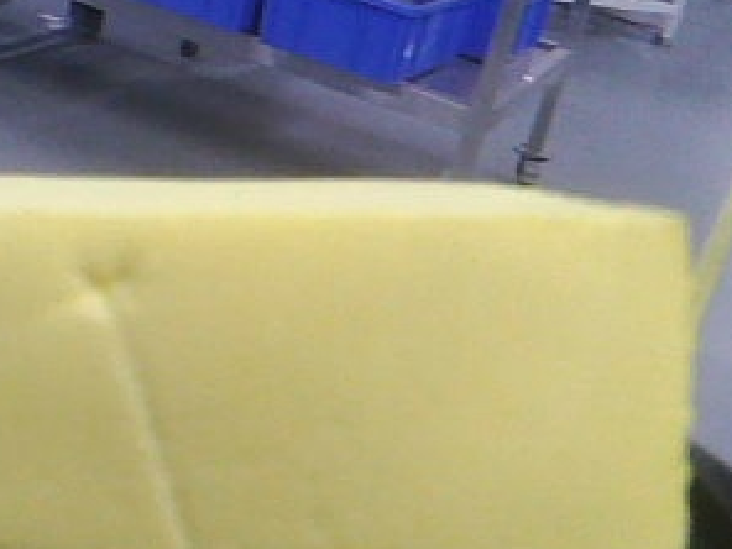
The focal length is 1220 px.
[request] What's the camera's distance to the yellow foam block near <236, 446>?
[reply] 7.8 cm
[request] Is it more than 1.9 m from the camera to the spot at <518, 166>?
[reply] Yes
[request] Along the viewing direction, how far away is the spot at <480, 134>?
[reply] 244.3 cm
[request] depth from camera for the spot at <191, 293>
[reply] 7.7 cm
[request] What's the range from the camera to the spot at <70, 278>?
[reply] 7.6 cm
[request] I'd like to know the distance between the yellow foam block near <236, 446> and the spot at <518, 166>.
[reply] 304.9 cm
